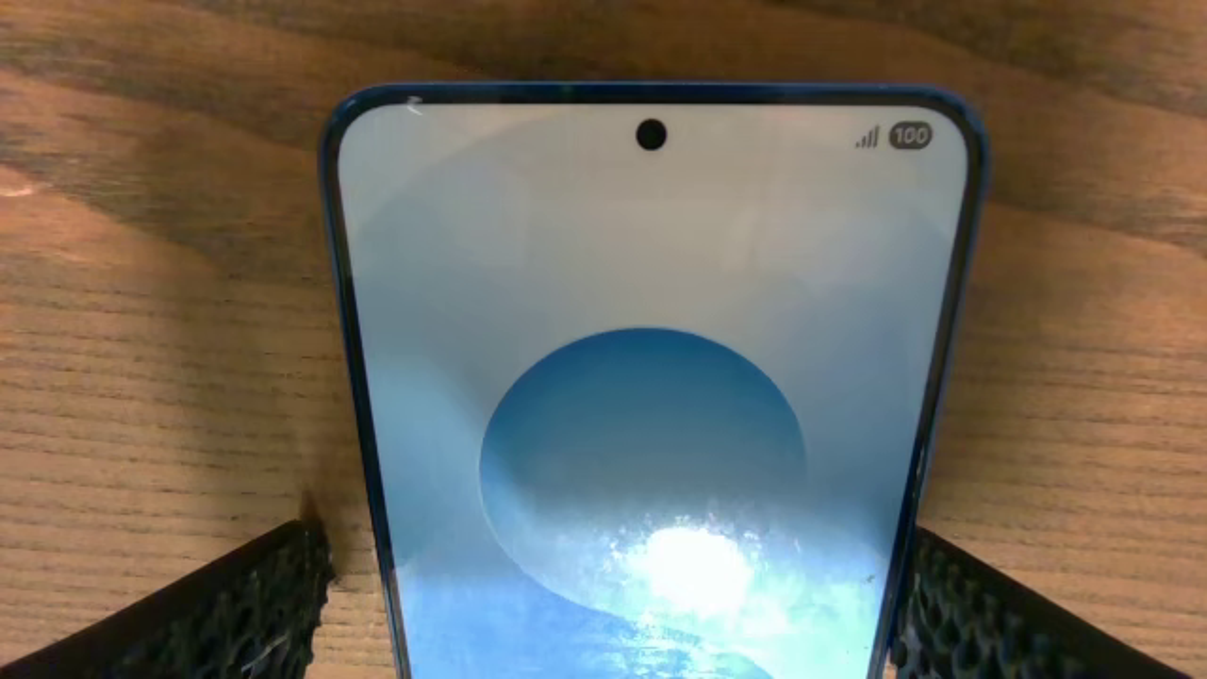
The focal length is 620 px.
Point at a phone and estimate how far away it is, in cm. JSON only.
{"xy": [651, 263], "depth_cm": 7.8}
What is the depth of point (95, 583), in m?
0.101
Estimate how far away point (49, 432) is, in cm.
9.2
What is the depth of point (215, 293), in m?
0.084
